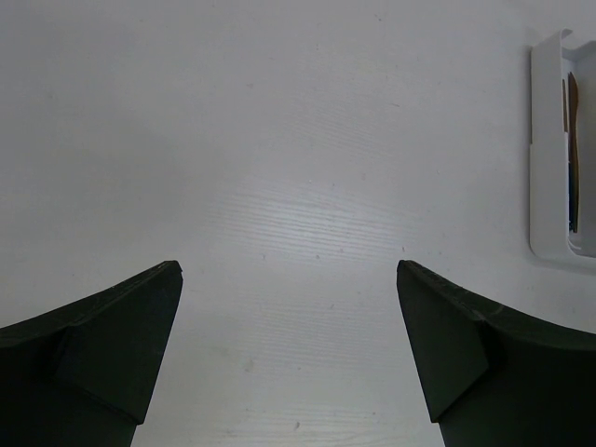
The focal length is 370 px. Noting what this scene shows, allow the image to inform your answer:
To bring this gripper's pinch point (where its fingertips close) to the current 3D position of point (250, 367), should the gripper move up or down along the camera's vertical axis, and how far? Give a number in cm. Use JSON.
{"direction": "down", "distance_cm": 9.4}

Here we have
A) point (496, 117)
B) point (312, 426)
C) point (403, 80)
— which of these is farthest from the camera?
point (496, 117)

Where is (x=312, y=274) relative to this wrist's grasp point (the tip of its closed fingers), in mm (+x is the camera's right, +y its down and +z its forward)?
(16, 23, 168)

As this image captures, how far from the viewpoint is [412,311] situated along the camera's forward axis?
0.131 m

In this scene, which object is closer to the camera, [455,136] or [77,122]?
[77,122]

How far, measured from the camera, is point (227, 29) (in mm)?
322

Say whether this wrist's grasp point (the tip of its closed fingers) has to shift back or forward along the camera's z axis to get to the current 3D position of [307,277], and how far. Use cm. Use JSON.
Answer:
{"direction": "forward", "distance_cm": 16.6}

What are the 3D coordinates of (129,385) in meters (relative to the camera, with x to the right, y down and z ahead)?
(-0.050, 0.046, 0.106)

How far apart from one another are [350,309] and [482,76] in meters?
0.313

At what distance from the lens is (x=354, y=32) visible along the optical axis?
367mm

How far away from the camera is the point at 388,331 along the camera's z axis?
13.19 inches

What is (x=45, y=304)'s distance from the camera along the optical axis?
0.819 ft

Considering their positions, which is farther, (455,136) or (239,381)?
(455,136)

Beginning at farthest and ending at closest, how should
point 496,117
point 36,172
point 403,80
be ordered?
point 496,117, point 403,80, point 36,172

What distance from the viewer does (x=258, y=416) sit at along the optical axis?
0.287 metres

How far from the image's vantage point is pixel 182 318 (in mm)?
278

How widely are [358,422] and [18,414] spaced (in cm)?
29.9

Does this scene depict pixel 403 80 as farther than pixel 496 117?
No

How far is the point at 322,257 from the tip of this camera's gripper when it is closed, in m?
0.176

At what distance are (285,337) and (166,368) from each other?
0.094 metres

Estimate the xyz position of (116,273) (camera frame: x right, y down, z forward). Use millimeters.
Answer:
(-136, 33, 267)

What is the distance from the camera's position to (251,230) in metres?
0.305

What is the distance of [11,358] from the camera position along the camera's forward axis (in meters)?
0.064

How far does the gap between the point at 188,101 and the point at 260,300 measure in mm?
176

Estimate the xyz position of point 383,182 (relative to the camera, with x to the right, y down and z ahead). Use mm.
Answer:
(80, -44, 354)

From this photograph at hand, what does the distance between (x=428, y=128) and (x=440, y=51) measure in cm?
9.7

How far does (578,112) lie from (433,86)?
0.220 metres
